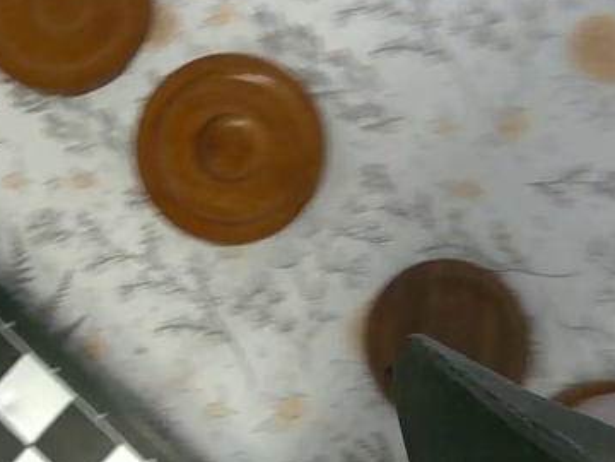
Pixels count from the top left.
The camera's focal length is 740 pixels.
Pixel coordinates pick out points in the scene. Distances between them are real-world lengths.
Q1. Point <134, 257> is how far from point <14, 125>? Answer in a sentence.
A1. The distance is about 11 centimetres.

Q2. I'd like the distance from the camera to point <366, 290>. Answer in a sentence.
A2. Its depth is about 42 centimetres.

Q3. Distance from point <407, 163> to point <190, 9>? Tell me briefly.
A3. About 16 centimetres.

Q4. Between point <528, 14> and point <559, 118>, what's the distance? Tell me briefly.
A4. About 6 centimetres.

